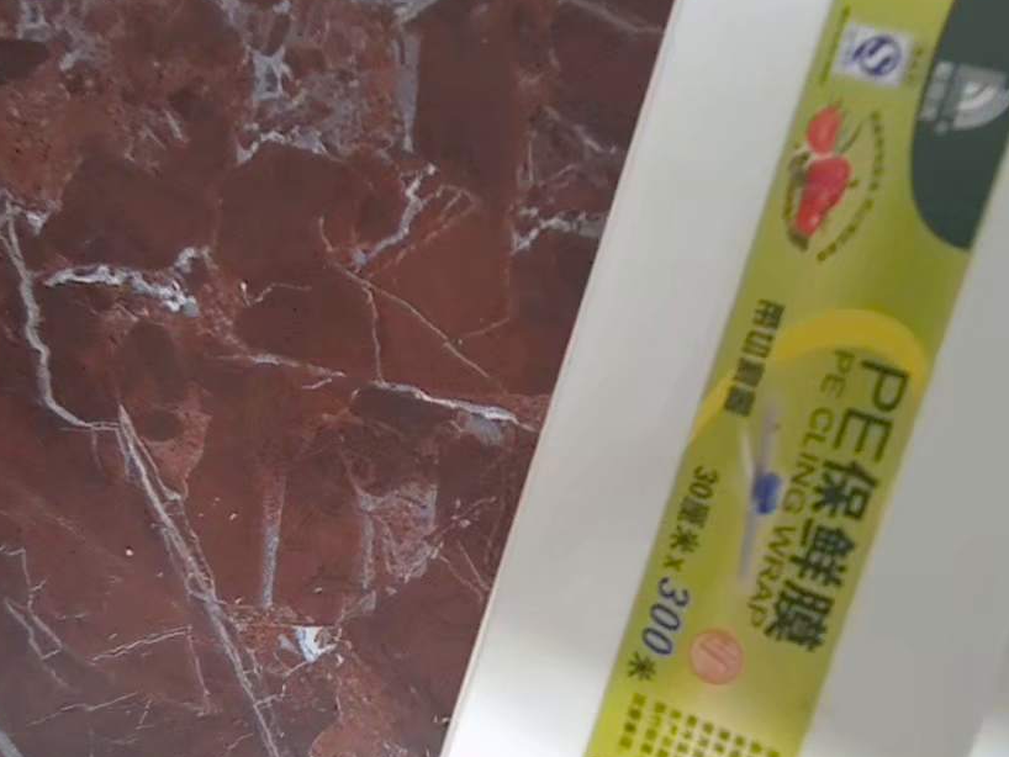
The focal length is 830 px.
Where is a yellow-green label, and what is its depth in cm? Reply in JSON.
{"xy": [936, 26], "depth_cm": 14.2}
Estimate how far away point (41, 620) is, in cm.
26.6
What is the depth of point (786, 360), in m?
0.145
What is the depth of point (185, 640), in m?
0.253
